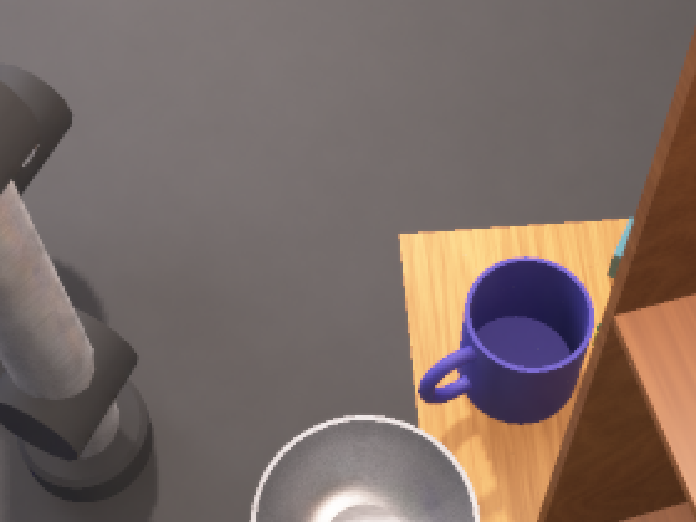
Q: What's the distance from my viewpoint to the point at (x=448, y=510) in millimeters?
A: Approx. 881 millimeters.
Q: The mug @ (x=523, y=331) — depth in millimeters?
A: Approx. 956 millimeters.
Q: Give me the depth of the point at (x=533, y=247). [millimeters]
A: Approx. 991 millimeters.
Q: Which one is farther, camera-wise: the point at (x=147, y=207) or the point at (x=654, y=490)?
A: The point at (x=147, y=207).
Q: Compute the depth of the point at (x=75, y=329) in camera coordinates. [millimeters]
A: Approx. 780 millimeters.
Q: Depth of the point at (x=436, y=145) minus depth of the point at (x=607, y=448) in millimeters?
A: Approx. 273 millimeters.
